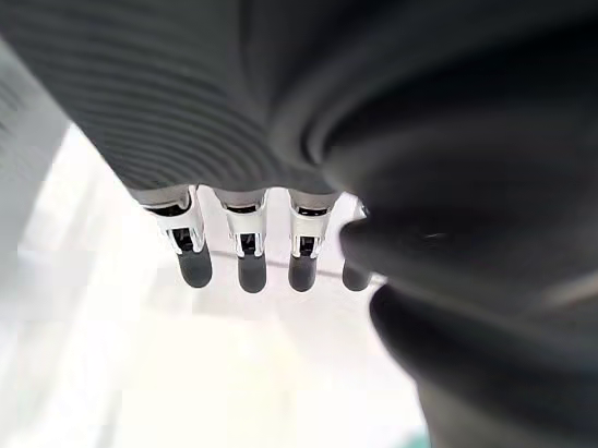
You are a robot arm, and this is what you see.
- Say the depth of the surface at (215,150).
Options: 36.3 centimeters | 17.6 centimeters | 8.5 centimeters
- 8.5 centimeters
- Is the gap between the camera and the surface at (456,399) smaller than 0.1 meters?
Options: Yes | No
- Yes
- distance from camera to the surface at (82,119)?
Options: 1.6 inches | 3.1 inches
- 3.1 inches
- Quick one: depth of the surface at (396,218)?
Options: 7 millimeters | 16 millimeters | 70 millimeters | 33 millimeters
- 70 millimeters
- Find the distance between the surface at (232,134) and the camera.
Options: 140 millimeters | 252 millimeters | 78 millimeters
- 78 millimeters
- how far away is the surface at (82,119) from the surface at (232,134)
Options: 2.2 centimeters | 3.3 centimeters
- 3.3 centimeters
